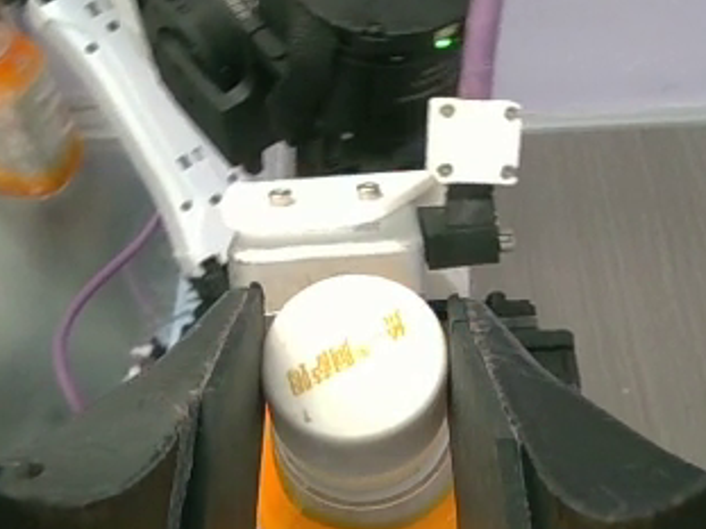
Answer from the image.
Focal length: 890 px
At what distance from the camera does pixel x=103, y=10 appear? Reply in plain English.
Roughly 0.507 m from the viewpoint.
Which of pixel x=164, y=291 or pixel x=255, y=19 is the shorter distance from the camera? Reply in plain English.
Pixel x=255, y=19, by the look of it.
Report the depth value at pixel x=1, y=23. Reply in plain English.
Maybe 0.717 m.
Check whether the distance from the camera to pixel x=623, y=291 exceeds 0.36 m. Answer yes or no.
yes
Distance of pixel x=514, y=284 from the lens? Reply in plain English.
Pixel x=514, y=284 sits about 0.705 m away.
